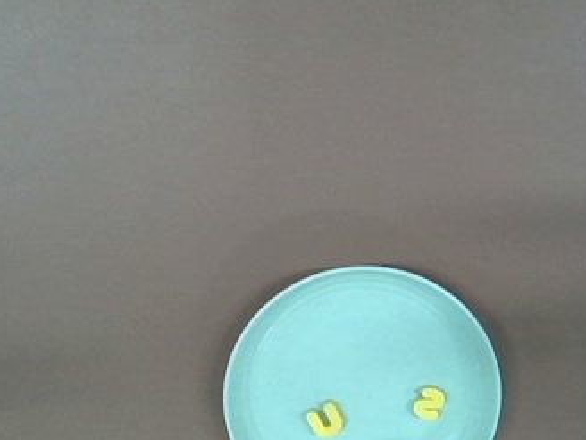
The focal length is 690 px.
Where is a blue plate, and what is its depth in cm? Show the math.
Location: (365, 385)
Opposite edges: (224, 396), (501, 396)
Size in the image = 501 − 224 = 277 px
Real size ≈ 19.7 cm
Depth = focal length × real size / size in the image = 690 × 19.7 / 277 = 49.1 cm
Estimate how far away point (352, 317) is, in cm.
49.9
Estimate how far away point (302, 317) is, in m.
0.496
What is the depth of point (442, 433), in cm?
51.4
